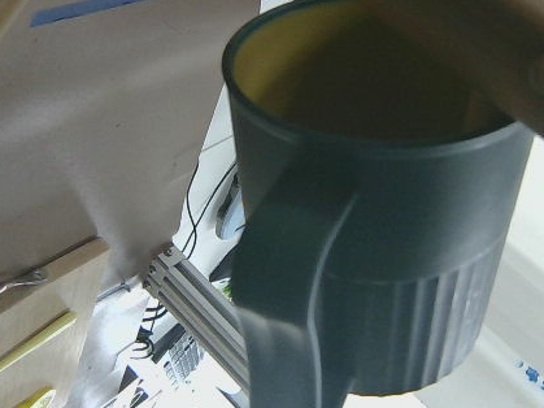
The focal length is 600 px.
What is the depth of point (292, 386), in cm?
12.3
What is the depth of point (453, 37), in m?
0.12
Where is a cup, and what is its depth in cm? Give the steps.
Location: (381, 248)
Edge pixels: (245, 220), (514, 209)
Apparent span = √((514 − 245)² + (220 − 209)²) = 269 px
True span ≈ 6.3 cm
Depth = focal length × true span ÷ apparent span = 600 × 6.3 ÷ 269 = 14.1 cm
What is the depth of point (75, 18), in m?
0.35
